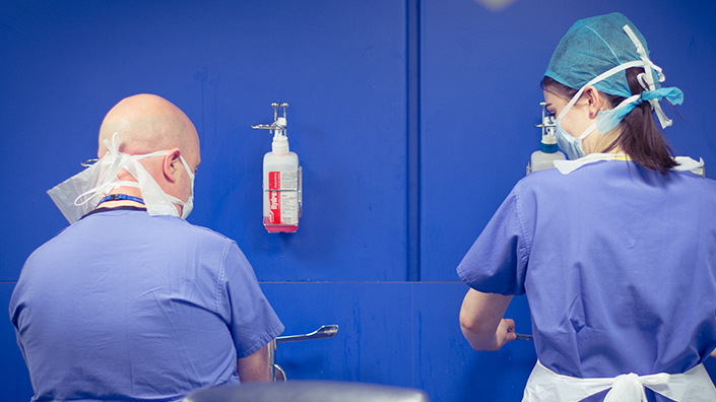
From this vantage point, how far off is the bald man at [135, 298]? No need to be exact. Answer: It's about 1047 millimeters away.
Estimate the real-world distance between the bald man at [135, 298] and the teal surgical cap at [609, 66]. No need to be exact. Answer: That's roughly 958 millimeters.
For the point at [62, 398] and the point at [377, 188], whose distance to the camera is larger? Answer: The point at [377, 188] is more distant.
